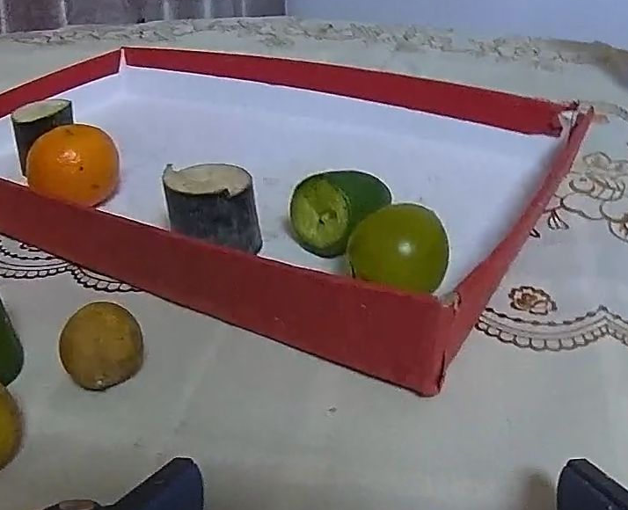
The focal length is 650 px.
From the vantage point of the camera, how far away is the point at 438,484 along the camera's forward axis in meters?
0.162

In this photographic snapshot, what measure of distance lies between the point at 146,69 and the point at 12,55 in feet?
0.908

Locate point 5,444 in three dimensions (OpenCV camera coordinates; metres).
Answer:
(-0.086, 0.050, 0.162)

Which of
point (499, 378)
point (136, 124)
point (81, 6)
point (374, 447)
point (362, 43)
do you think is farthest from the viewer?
point (81, 6)

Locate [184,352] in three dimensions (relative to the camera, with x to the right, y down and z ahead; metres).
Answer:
(-0.042, 0.031, 0.211)

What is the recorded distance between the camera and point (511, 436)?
0.175 meters

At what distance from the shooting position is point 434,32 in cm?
61.8

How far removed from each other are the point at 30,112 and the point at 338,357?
23.1 centimetres

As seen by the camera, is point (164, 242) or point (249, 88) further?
point (249, 88)

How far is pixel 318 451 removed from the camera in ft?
0.569

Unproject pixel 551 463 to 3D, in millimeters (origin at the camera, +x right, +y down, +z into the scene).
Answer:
(64, 56, 165)

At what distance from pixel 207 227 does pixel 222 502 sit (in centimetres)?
11.0

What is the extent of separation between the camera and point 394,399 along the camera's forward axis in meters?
0.190

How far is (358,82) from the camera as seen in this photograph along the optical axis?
1.192ft

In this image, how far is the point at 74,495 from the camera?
158 millimetres

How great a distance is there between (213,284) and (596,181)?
209 millimetres

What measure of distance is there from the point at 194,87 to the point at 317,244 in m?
0.212

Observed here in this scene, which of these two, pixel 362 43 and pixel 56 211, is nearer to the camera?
pixel 56 211

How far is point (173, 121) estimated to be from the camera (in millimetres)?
394

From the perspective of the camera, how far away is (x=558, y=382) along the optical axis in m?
0.194

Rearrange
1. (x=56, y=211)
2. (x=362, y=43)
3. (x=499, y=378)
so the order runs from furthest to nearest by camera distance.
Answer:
(x=362, y=43)
(x=56, y=211)
(x=499, y=378)

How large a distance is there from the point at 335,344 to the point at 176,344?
0.179 ft

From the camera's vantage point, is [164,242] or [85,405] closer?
[85,405]
